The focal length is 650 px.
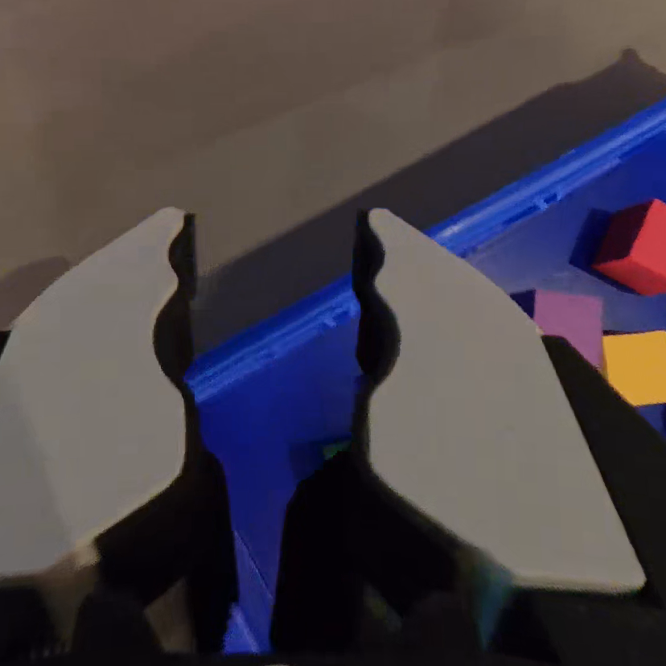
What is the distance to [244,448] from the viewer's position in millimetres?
247

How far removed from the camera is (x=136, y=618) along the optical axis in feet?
0.20

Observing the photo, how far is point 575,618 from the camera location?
0.216ft

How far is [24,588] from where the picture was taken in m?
0.06

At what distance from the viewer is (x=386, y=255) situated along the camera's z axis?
4.42 inches

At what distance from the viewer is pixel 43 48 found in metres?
0.24

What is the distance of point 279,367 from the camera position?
249 mm
